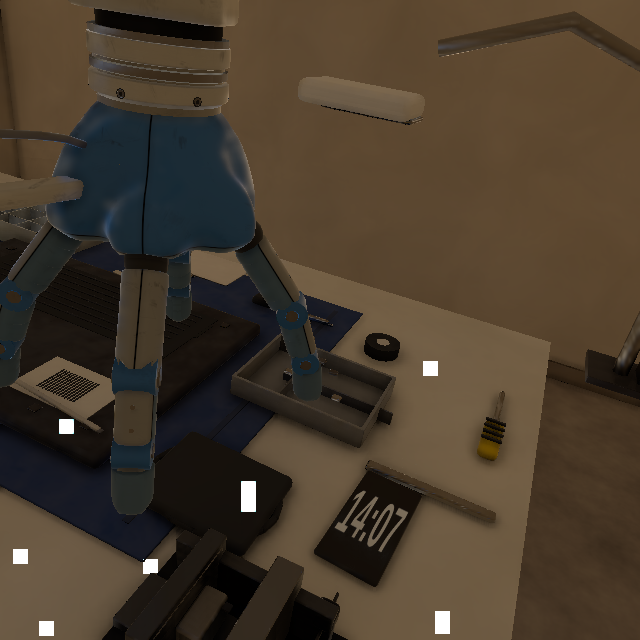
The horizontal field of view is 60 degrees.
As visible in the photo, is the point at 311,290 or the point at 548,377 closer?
the point at 311,290

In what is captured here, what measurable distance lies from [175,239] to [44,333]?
77.2cm

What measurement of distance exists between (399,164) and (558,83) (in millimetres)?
681

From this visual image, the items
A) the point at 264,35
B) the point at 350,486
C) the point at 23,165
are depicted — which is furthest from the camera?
the point at 23,165

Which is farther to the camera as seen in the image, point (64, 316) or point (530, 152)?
point (530, 152)

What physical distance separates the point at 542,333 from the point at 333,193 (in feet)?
3.755

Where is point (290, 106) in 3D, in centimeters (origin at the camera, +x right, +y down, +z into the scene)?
(-13.5, -97.4, 252.0)

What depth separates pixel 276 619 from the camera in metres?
0.456

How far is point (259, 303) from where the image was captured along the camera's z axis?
1128mm

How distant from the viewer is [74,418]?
730 mm

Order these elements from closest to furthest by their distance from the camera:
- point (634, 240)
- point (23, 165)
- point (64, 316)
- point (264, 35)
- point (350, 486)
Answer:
point (350, 486), point (64, 316), point (634, 240), point (264, 35), point (23, 165)

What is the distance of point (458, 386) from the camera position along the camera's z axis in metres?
0.982

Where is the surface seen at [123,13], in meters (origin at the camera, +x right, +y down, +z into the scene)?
(-0.075, -0.117, 0.212)

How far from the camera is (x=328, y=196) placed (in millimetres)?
2617

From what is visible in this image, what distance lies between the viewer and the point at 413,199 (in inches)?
96.75

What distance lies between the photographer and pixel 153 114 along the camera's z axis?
227 millimetres

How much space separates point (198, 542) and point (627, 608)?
1.478 metres

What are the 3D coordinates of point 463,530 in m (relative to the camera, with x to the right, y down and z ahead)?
(0.180, 0.265, 0.694)

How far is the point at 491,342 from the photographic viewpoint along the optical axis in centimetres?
114.5

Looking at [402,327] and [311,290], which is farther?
[311,290]

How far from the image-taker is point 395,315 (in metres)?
1.192

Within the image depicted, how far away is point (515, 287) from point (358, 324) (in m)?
1.519

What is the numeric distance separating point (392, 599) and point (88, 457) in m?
0.397
